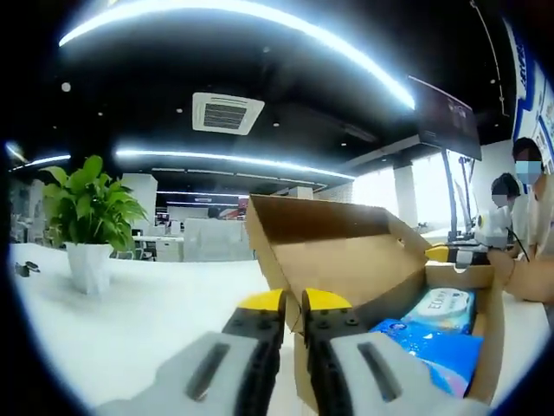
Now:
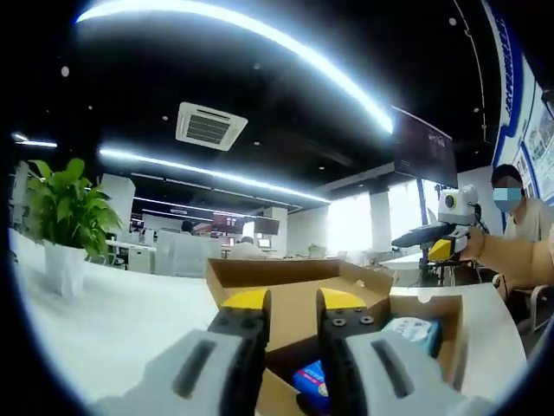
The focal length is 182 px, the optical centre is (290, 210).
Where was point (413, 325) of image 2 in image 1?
[451, 295]
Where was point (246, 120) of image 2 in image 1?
[263, 103]
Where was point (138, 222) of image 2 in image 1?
[164, 215]
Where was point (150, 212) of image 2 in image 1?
[174, 204]
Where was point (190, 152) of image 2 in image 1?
[209, 141]
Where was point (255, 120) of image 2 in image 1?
[272, 101]
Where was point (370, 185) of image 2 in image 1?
[393, 159]
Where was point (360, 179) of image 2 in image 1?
[383, 154]
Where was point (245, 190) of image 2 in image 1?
[268, 172]
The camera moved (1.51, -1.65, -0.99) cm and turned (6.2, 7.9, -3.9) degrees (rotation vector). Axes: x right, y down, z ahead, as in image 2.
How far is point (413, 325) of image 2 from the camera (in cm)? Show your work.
Match in image 1: (451, 295)
Lens distortion: too large to triangulate
Depth by eye ≈ 18.8 cm
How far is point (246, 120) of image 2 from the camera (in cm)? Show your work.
Match in image 1: (263, 103)
Lens distortion: too large to triangulate
Depth by eye ≈ 211.8 cm
